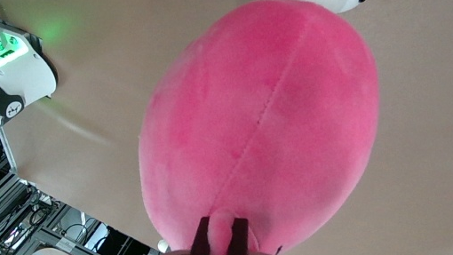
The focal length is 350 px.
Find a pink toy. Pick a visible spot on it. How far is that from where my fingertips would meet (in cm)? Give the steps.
Where the fingertips would meet: at (223, 253), depth ≈ 16.4 cm
Pink toy: at (258, 130), depth ≈ 15.3 cm
Ahead = object depth - fingertip depth = 15.3 - 16.4 = -1.1 cm
Right of the fingertips ≈ 1.6 cm
Down from the fingertips ≈ -5.9 cm
Distance = √(ahead² + right² + down²) = √((-1.1)² + 1.6² + (-5.9)²) = 6.2 cm
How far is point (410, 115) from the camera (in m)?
0.508
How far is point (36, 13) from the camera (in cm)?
63.8
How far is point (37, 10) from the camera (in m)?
0.630
